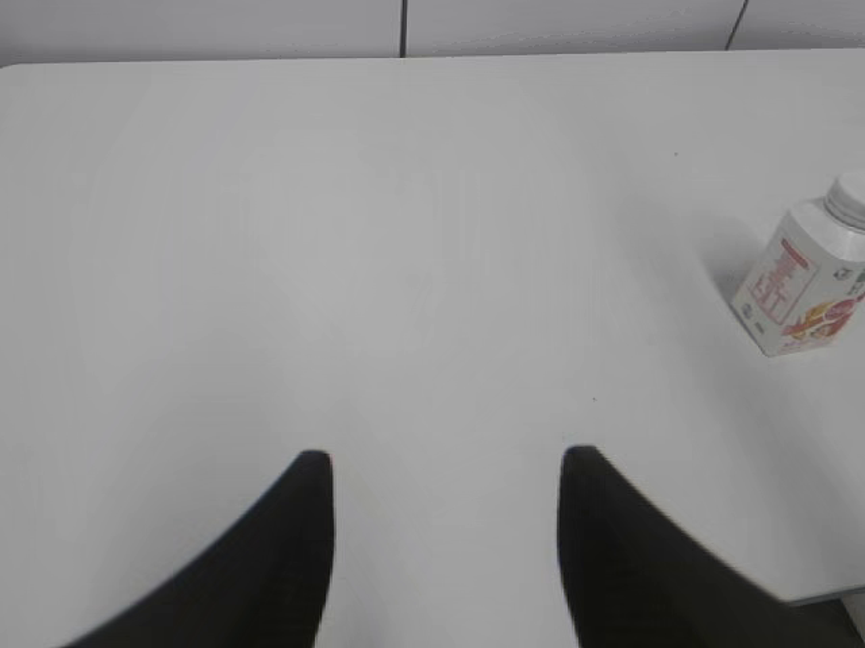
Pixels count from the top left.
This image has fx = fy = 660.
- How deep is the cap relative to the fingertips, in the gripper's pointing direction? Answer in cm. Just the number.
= 28.9
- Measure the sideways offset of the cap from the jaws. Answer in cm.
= right by 23.6
